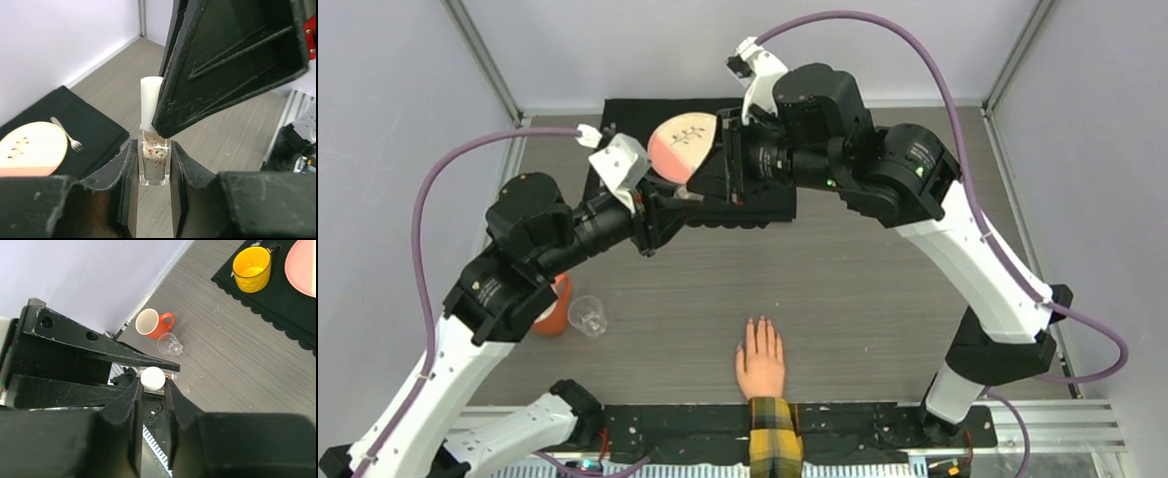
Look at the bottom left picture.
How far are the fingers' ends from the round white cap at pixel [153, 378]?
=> 0.9 in
